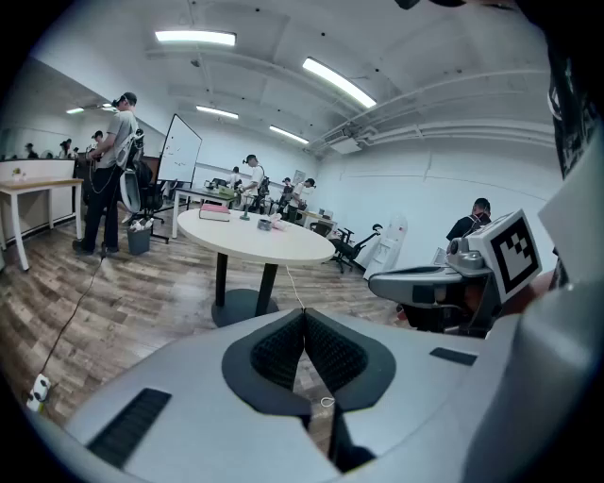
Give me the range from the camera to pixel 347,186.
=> Approximately 3.95m
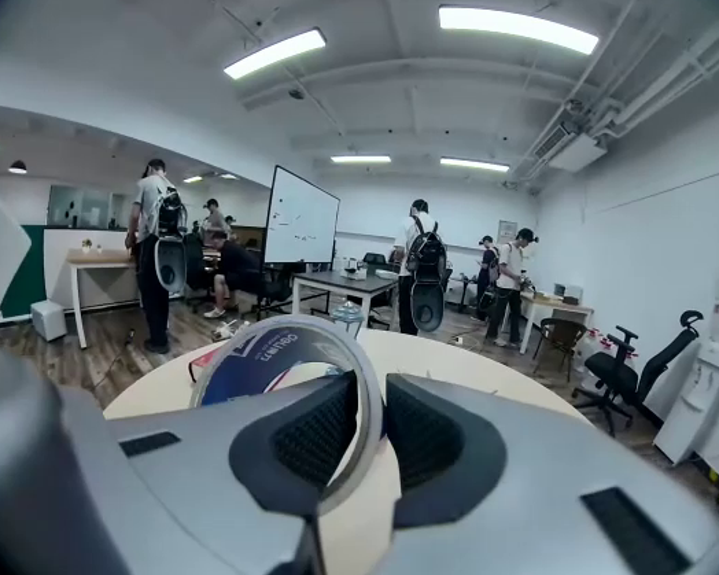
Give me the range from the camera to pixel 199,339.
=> Approximately 1.83m
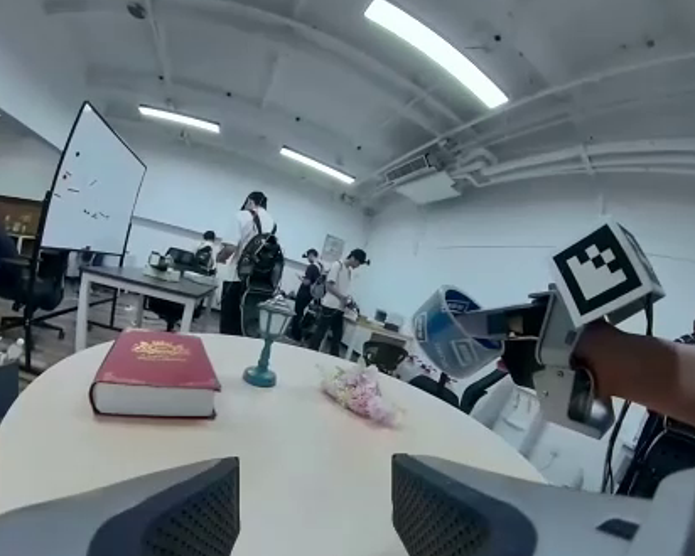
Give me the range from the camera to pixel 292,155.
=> Approximately 3.88m
